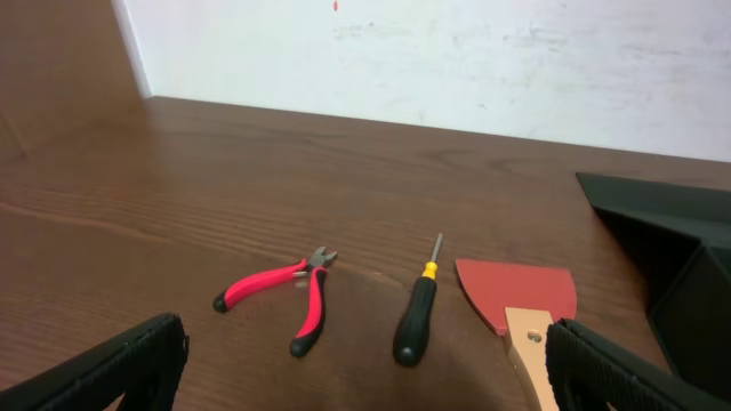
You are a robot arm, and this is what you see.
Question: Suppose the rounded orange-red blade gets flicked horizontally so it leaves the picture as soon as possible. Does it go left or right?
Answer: right

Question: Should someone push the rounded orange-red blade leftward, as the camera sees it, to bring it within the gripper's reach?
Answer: yes

